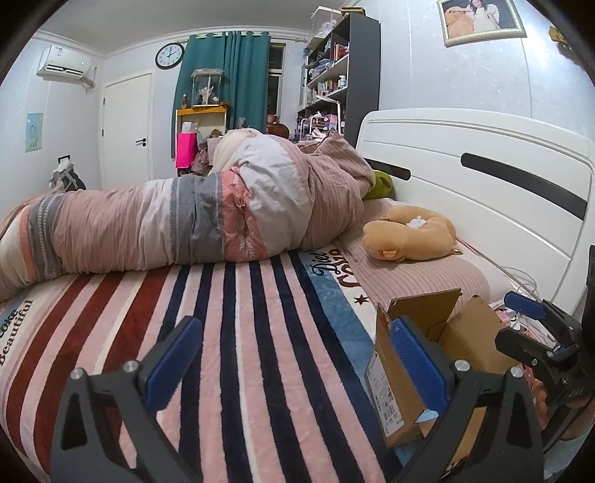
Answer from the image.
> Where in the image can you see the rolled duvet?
(x=193, y=219)
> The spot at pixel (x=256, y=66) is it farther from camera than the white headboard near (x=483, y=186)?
yes
